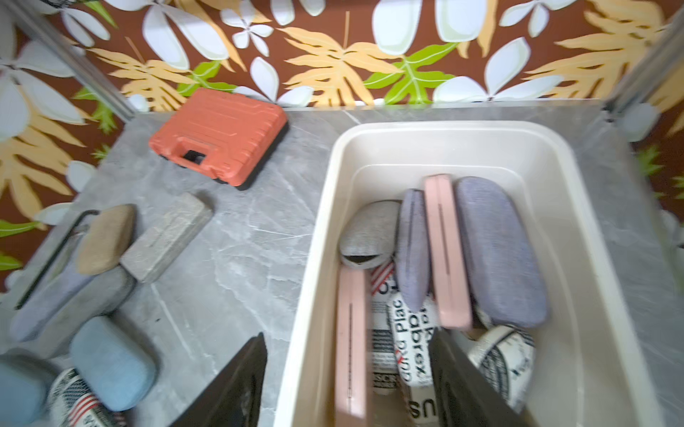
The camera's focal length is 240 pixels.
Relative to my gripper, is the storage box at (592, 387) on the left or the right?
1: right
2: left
1
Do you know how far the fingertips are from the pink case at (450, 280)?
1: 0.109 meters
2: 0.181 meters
2
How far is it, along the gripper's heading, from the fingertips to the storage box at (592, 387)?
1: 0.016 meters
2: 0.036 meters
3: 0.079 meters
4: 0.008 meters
2
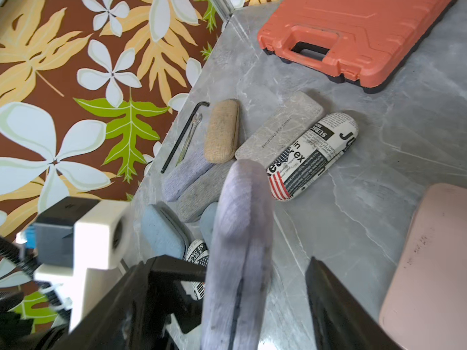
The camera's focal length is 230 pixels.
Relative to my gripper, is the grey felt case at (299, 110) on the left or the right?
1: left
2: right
2
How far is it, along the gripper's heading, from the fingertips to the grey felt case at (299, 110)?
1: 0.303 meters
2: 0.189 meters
1
